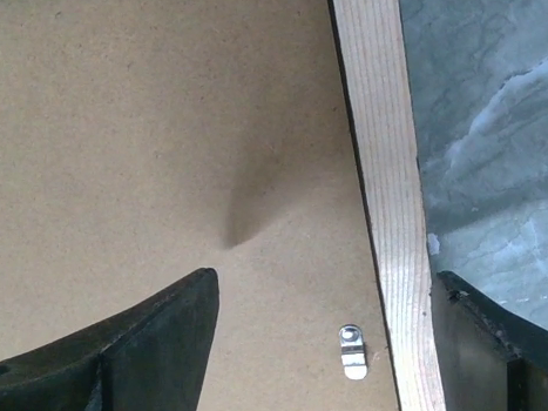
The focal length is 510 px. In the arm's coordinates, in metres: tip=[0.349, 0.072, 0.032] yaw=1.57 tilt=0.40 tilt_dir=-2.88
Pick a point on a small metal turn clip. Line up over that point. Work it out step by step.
Small metal turn clip: at (353, 348)
Going straight down, the gripper lands at: (332, 250)
Offset right in the image ≈ 0.007 m
Offset up in the image ≈ -0.040 m
Image right, in the arm's axes = (cos(yaw), sin(yaw)) = (cos(1.57), sin(1.57)) = (0.001, 1.000)
Image up, in the arm's axes = (-sin(yaw), cos(yaw)) = (-1.000, 0.001)
Move = offset right × image right + offset up × image up = 0.007 × (0.001, 1.000) + (-0.040) × (-1.000, 0.001) = (0.040, 0.007) m
New position = tip + move = (0.349, 0.072) + (0.040, 0.007) = (0.389, 0.079) m
Distance to move = √(0.040² + 0.007²) = 0.041 m
Lined up to begin with (within 0.02 m)? 0.041 ≥ 0.02, so no
